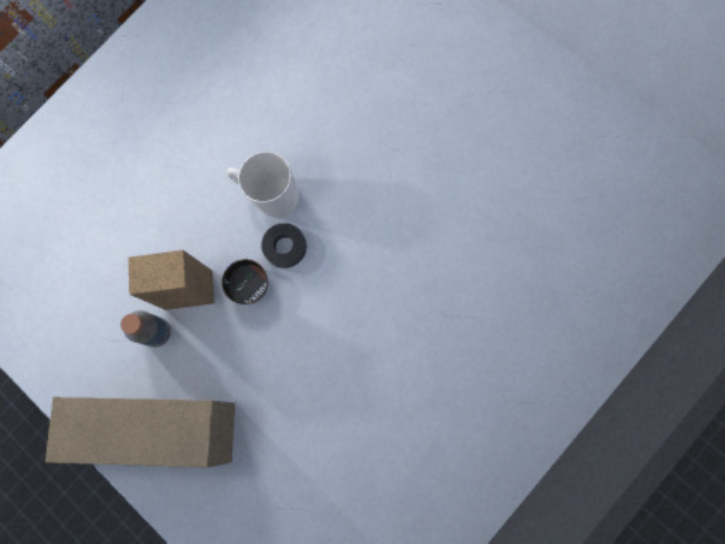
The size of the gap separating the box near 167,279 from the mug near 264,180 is 12.2 cm.
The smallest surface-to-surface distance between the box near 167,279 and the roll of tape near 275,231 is 9.0 cm.
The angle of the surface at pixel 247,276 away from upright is 90 deg.
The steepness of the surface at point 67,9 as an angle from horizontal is 90 deg.
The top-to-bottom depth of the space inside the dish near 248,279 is 2.4 cm.
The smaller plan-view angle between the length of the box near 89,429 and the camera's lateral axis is 1 deg.
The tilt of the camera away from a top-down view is 13 deg.
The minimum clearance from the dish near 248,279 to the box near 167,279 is 2.2 cm.
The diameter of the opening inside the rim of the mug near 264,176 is 7.9 cm.
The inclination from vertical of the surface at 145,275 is 90 deg.
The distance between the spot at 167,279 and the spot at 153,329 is 10.5 cm.
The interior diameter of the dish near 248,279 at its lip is 7.1 cm.
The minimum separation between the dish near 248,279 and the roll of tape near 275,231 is 1.4 cm.
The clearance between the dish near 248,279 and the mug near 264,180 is 8.0 cm.
